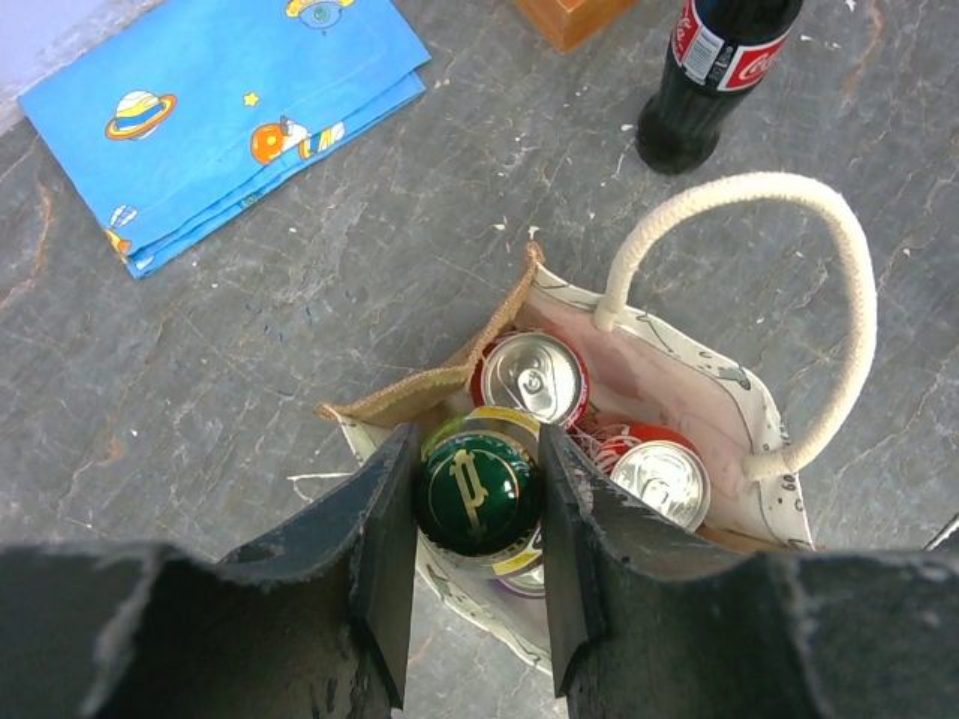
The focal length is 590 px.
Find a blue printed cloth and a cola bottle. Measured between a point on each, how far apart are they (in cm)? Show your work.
Blue printed cloth: at (215, 98), depth: about 45.5 cm
Cola bottle: at (727, 41), depth: about 30.3 cm
Offset across the image: about 34.2 cm
Depth offset = 45.5 - 30.3 = 15.2 cm
Straight-line distance = sqrt(offset across the image^2 + depth offset^2) = sqrt(34.2^2 + 15.2^2) = 37.4 cm
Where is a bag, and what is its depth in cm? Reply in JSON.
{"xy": [654, 375], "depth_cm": 33.4}
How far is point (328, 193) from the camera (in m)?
0.451
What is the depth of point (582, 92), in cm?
45.7
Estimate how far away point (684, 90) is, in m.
0.350
